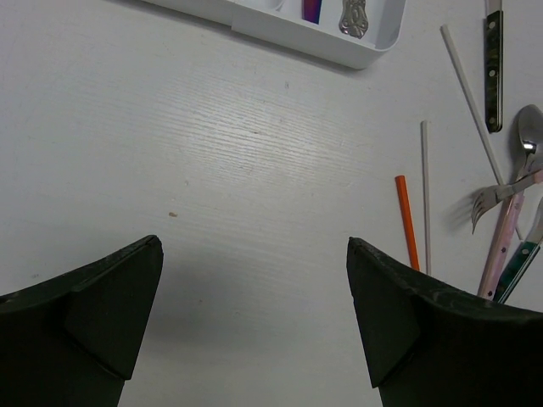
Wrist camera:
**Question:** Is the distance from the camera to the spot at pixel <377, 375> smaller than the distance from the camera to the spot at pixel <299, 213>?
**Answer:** yes

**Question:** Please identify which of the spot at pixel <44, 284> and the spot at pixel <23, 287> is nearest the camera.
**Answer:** Out of the spot at pixel <44, 284> and the spot at pixel <23, 287>, closest to the camera is the spot at pixel <44, 284>.

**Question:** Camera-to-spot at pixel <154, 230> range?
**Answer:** Looking through the camera, the spot at pixel <154, 230> is about 284 mm away.

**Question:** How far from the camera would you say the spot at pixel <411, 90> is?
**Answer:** The spot at pixel <411, 90> has a depth from the camera of 319 mm.

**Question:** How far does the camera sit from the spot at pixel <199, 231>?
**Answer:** The spot at pixel <199, 231> is at a depth of 291 mm.

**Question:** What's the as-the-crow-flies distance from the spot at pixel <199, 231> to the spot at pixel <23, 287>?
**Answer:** The distance of the spot at pixel <199, 231> from the spot at pixel <23, 287> is about 149 mm.

